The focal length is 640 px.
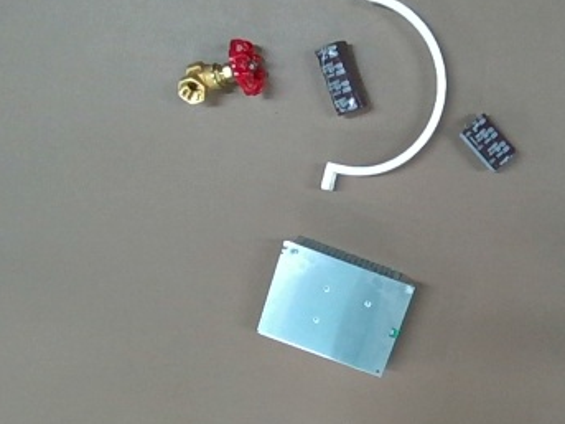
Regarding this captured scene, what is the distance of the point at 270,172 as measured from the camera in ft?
2.094

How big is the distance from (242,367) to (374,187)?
0.775 ft

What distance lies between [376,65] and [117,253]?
32.5cm

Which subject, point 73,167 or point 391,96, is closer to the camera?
point 391,96

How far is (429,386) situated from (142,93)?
0.408m

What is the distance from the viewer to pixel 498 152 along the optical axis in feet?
1.843

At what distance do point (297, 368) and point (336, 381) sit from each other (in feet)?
0.143

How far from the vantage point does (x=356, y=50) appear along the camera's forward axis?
601 mm

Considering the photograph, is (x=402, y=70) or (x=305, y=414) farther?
(x=305, y=414)

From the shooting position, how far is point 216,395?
688mm

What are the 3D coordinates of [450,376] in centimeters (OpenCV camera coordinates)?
(17.1, 16.8, 62.5)

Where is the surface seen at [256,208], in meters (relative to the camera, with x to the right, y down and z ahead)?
(-0.024, -0.002, 0.647)

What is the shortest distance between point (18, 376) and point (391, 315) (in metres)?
0.428

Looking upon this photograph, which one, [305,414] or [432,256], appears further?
[305,414]

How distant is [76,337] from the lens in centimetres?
71.5

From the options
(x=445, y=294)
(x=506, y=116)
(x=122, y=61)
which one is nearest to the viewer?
(x=506, y=116)

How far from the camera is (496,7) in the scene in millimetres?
566

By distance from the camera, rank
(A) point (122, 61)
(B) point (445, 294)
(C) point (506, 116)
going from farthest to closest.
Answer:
(A) point (122, 61), (B) point (445, 294), (C) point (506, 116)

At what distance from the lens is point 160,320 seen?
2.261ft

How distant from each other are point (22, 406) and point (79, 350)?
10.3 cm

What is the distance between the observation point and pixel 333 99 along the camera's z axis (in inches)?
23.14

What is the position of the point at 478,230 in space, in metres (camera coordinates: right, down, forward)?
(0.189, 0.017, 0.598)

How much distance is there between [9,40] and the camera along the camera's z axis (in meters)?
0.679
